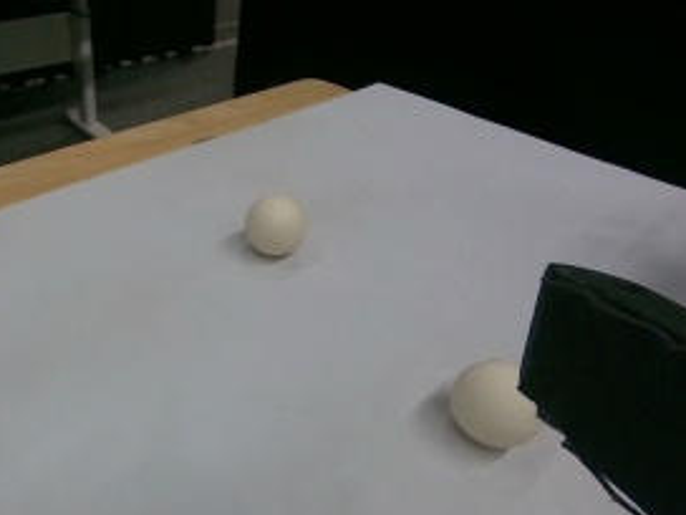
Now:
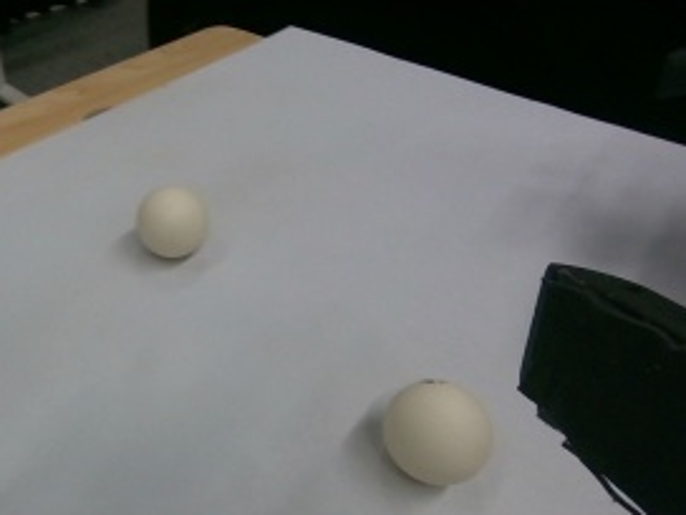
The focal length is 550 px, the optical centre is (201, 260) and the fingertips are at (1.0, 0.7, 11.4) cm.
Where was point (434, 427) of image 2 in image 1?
[496, 397]
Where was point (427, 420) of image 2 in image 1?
[490, 390]
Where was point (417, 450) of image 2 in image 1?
[481, 417]
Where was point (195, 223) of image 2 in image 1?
[296, 227]
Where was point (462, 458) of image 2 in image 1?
[521, 424]
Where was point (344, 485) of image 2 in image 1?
[415, 442]
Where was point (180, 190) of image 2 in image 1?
[285, 199]
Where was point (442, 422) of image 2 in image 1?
[503, 393]
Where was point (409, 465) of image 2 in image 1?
[474, 430]
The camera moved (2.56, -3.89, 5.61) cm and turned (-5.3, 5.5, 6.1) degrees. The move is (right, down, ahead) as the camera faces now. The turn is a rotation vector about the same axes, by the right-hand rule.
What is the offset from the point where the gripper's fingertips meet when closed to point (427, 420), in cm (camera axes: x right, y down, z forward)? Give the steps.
In image 1: (490, 390)
Lens distortion: small
With the camera's turn undone = (490, 390) rotated by (5.3, -5.5, -6.1) degrees = (431, 306)
Shift in y = 306 - 420 = -114 px
Pixels from centre = 306 - 260 = 46 px
Depth = (focal length * move down - pixels from centre * move ahead) / shift = (550 * (-3.89) - 46 * 5.61) / (-114) = (-2139.5 - 258.06) / (-114) = -2397.56 / (-114) = 21.0 cm
Right of the camera = (x - centre x) * depth / focal length = (427 - 201) * 21.0 / 550 = 8.6 cm
Down from the camera = (y - centre y) * depth / focal length = (420 - 260) * 21.0 / 550 = 6.1 cm
From the fingertips = (right, down, depth) - fingertips = (8.6, 6.1, 21.0) - (1.0, 0.7, 11.4) = (7.6, 5.4, 9.6) cm
Between the fingers? no
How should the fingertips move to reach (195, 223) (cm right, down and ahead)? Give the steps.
In image 1: (296, 227)
Lens distortion: small
With the camera's turn undone = (296, 227) rotated by (5.3, -5.5, -6.1) degrees = (236, 169)
Shift in y = 169 - 223 = -54 px
Pixels from centre = 169 - 260 = -91 px
Depth = (focal length * move down - pixels from centre * move ahead) / shift = (550 * (-3.89) - (-91) * 5.61) / (-54) = (-2139.5 - (-510.51)) / (-54) = -1628.99 / (-54) = 30.2 cm
Right of the camera = (x - centre x) * depth / focal length = (195 - 201) * 30.2 / 550 = -0.3 cm
Down from the camera = (y - centre y) * depth / focal length = (223 - 260) * 30.2 / 550 = -2.0 cm
From the fingertips = (right, down, depth) - fingertips = (-0.3, -2.0, 30.2) - (1.0, 0.7, 11.4) = (-1.3, -2.7, 18.8) cm
Between the fingers? no
